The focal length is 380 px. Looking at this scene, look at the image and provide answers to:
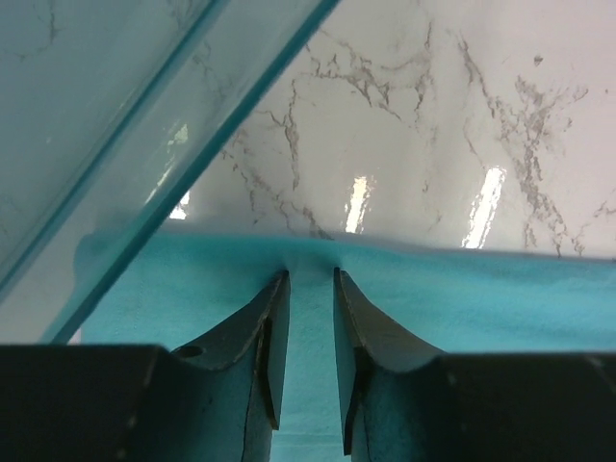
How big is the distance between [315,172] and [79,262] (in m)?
0.092

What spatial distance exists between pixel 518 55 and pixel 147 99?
133 millimetres

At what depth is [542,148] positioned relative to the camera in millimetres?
155

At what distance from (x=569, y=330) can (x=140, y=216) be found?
0.679 ft

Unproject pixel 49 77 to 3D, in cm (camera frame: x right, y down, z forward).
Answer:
(-8.0, -4.7, 11.3)

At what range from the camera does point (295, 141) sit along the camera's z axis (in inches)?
5.34

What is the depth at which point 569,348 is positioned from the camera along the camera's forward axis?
19.3 cm

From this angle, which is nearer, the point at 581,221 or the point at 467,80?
the point at 467,80

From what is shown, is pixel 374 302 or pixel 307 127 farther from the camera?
pixel 374 302

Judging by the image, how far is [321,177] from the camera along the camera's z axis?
0.466ft

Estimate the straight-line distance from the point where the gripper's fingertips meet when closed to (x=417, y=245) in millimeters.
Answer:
49

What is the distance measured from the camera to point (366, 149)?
0.463 ft

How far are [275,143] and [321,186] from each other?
2.4cm

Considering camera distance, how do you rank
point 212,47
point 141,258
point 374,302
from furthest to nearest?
point 374,302
point 141,258
point 212,47

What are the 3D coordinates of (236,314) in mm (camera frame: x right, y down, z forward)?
(-20, 22, 99)

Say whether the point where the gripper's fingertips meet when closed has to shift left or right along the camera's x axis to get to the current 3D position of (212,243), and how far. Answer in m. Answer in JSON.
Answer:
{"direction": "left", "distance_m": 0.037}

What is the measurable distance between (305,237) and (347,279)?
26 mm

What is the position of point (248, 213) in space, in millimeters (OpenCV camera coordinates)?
(-24, -7, 142)

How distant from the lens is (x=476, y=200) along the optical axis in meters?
0.158

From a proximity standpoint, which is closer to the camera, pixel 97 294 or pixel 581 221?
pixel 97 294

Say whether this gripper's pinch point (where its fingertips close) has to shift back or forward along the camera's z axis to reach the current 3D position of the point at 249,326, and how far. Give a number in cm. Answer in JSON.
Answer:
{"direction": "back", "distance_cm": 6.0}

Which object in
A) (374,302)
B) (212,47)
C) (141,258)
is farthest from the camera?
(374,302)

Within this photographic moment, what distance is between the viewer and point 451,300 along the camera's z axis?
0.566 ft

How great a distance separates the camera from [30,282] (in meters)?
0.136

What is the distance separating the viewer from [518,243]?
17.1 cm

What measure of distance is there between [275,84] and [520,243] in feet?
0.421

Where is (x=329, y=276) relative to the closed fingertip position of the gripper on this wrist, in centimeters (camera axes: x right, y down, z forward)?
(0.8, 0.0, 0.9)
